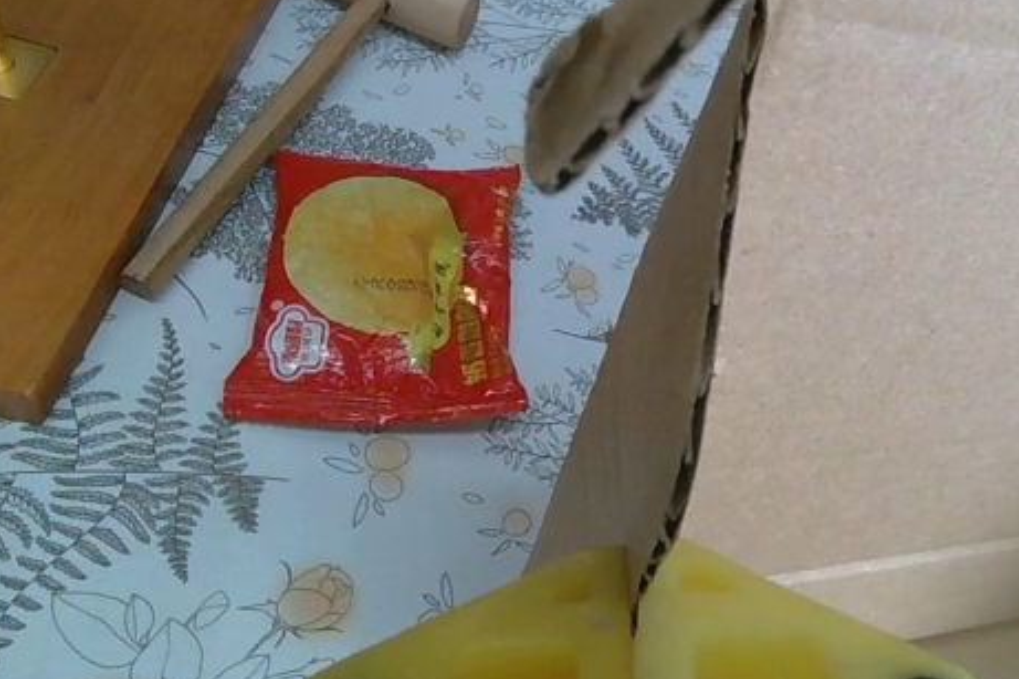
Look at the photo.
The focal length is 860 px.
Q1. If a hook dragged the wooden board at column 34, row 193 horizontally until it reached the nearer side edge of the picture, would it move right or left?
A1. Left.

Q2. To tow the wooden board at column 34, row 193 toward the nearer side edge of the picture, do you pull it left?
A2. Yes.

